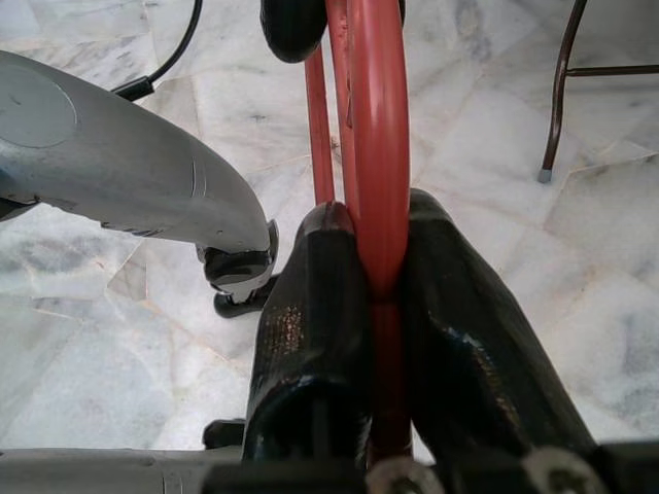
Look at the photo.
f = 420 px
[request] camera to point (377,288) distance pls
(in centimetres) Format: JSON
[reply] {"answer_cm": 6.7}
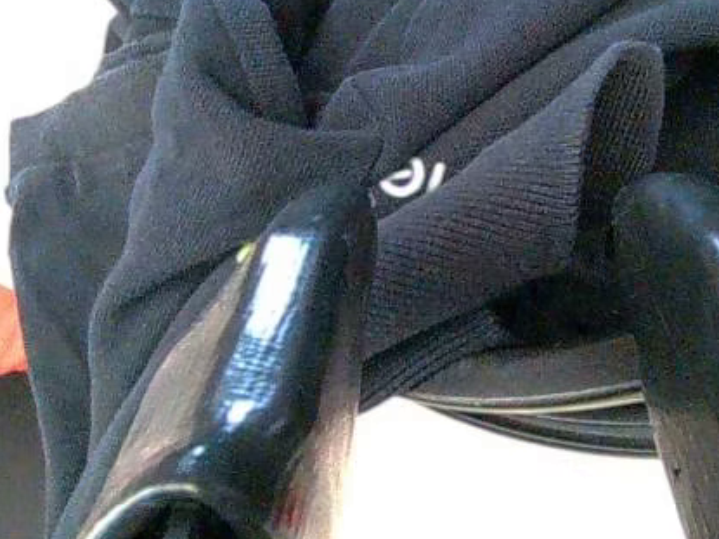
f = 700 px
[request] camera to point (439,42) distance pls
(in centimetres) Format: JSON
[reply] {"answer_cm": 14.5}
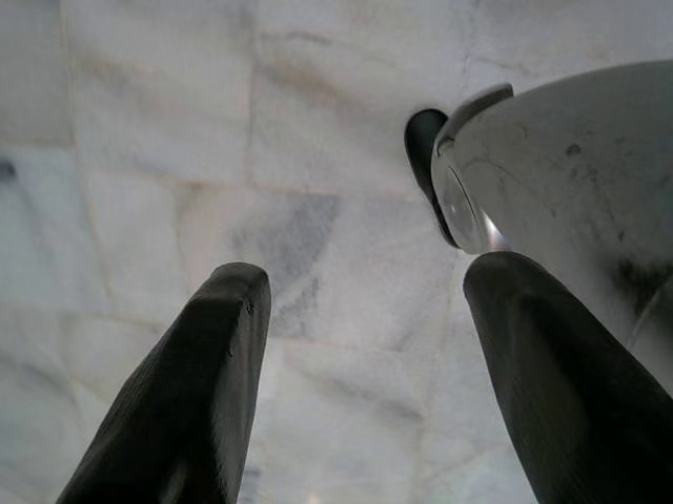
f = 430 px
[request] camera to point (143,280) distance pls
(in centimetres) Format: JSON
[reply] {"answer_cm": 69.5}
